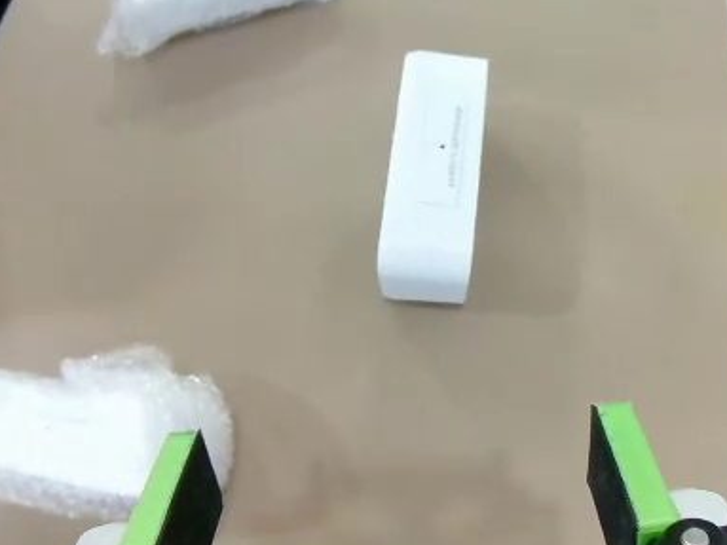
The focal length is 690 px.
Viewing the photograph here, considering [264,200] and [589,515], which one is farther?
[264,200]

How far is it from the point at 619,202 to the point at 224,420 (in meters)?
0.268

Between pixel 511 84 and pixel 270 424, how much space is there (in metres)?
0.265

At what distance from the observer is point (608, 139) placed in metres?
0.419

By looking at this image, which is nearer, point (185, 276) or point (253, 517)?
point (253, 517)

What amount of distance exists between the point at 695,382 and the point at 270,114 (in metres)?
0.319

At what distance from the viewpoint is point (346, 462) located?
1.239ft

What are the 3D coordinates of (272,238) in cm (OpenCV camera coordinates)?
(-5.6, -2.1, 42.4)

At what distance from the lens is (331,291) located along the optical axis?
410mm

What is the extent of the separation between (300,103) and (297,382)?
18.6 centimetres

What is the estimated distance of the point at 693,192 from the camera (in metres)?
0.401

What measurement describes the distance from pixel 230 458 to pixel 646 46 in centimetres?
38.3

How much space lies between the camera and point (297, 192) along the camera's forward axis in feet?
1.418

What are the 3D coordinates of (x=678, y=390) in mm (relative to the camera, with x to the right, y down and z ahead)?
(181, 69, 366)

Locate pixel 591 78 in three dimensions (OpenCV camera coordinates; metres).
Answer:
(0.153, -0.130, 0.434)

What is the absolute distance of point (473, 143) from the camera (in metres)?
0.351

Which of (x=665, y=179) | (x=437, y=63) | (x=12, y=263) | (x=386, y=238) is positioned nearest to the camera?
(x=386, y=238)

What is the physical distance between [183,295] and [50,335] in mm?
98

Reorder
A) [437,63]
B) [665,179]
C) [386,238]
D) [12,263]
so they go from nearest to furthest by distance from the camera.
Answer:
1. [386,238]
2. [437,63]
3. [665,179]
4. [12,263]

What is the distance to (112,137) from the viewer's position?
463 millimetres

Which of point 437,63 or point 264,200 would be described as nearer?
point 437,63

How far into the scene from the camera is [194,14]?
454 mm

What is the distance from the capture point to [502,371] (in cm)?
38.3
